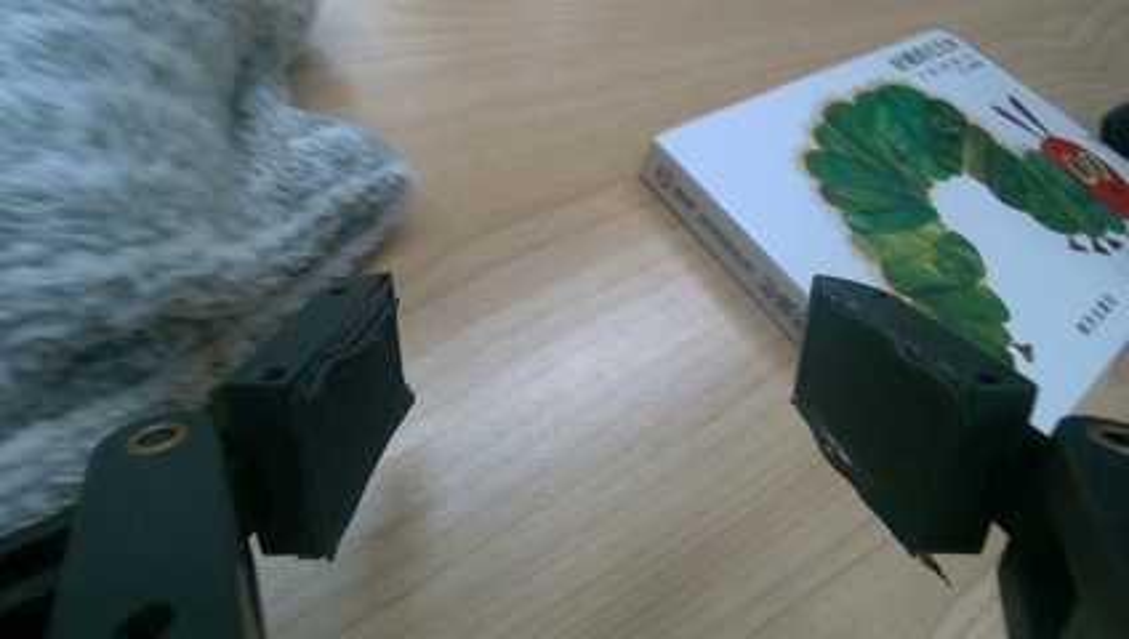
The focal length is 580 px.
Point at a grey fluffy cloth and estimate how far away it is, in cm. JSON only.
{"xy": [198, 198], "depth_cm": 10.5}
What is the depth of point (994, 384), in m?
0.068
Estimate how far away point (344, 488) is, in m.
0.081
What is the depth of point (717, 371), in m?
0.156
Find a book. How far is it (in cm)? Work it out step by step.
Pixel: (896, 177)
Edges: (752, 98), (1112, 359)
Size in the image = sqrt((1112 - 752)**2 + (359 - 98)**2) = 445 px
Real size ~ 13.0 cm
Distance from the camera = focal length * real size / size in the image = 580 * 13.0 / 445 = 16.9 cm
